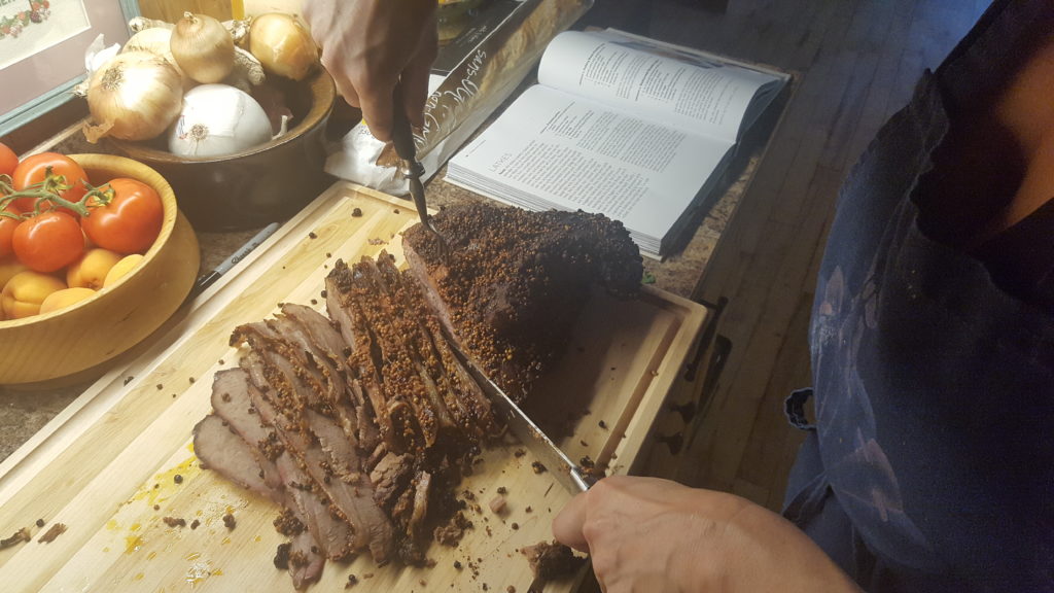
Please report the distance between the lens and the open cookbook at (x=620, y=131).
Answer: 720 mm
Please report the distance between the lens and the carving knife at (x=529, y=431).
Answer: 494 mm
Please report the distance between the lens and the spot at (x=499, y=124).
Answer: 726 mm
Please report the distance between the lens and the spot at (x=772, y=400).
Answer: 947 mm
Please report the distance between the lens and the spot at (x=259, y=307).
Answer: 579 mm
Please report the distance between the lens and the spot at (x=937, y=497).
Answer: 367 mm
